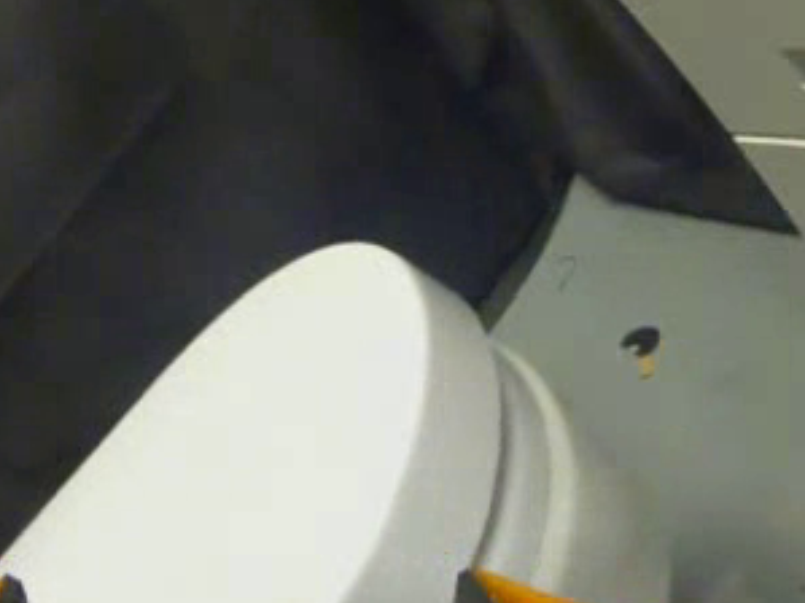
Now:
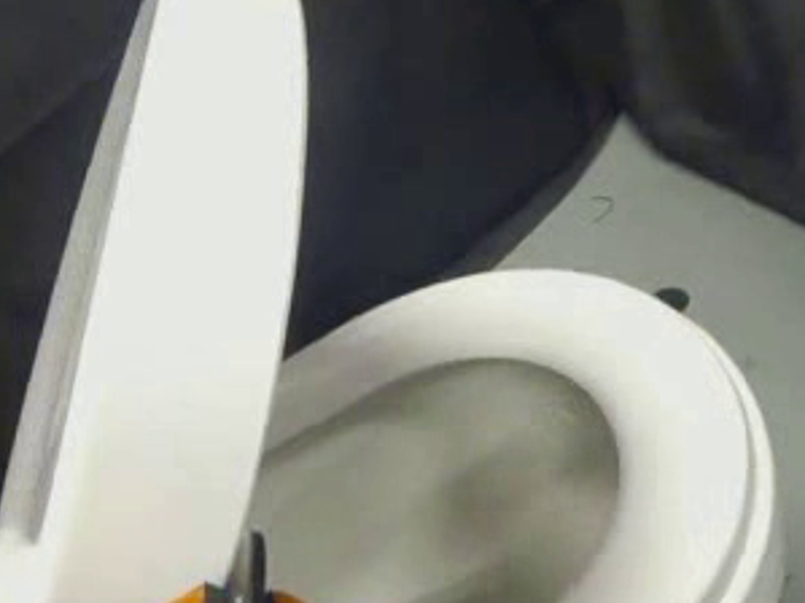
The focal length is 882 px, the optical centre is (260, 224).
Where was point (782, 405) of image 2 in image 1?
[763, 419]
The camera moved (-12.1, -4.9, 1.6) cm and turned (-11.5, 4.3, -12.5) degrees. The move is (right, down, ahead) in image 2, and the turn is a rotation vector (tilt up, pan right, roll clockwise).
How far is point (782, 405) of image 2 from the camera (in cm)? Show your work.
In image 1: (763, 419)
Lens distortion: too large to triangulate
Estimated depth ~ 63.4 cm
